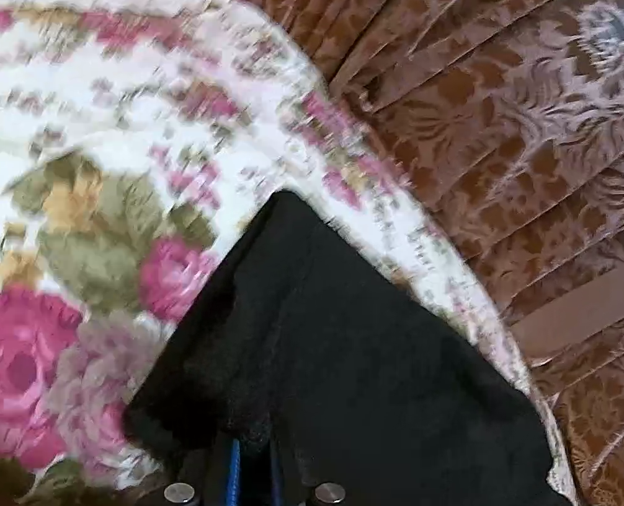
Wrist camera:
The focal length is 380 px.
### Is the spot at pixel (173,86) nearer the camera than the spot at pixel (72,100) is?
No

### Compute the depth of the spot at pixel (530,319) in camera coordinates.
640 millimeters

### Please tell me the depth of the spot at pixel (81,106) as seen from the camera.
184 millimeters

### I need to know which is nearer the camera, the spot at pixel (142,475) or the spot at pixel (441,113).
The spot at pixel (142,475)

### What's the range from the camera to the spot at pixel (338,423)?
187 millimeters

